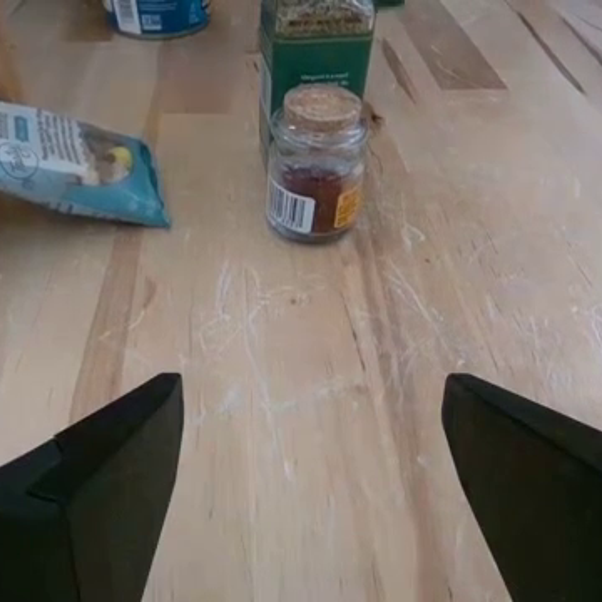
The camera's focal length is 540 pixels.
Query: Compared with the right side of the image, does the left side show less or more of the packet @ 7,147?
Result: More
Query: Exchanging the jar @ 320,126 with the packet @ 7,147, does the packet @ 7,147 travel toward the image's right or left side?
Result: Right
